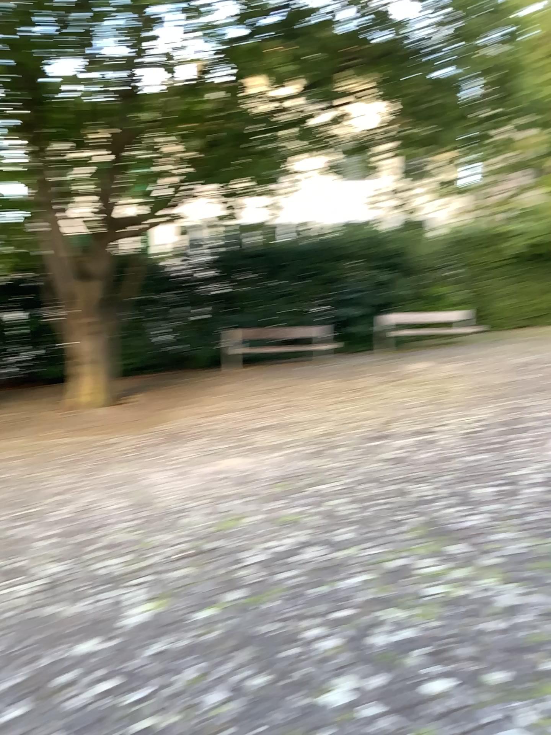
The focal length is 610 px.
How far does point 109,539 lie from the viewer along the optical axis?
3.55m

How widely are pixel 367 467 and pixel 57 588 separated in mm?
2392

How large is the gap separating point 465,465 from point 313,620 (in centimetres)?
225

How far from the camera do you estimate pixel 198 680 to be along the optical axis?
214 centimetres

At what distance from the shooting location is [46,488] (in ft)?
15.5

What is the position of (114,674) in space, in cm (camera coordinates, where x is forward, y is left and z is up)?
(221, 58, -115)

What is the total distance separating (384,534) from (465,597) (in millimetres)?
776

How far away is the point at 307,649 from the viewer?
89.6 inches

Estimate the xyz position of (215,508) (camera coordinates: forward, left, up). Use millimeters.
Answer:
(3971, 385, -970)

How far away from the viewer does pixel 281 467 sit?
479cm

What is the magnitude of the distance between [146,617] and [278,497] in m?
1.59

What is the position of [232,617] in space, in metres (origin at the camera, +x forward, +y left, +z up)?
(2.57, 0.18, -1.09)

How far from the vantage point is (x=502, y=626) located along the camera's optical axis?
2.31 meters

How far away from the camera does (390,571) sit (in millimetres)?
2844

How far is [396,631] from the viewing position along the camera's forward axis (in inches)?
91.7

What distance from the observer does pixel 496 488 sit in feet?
12.6
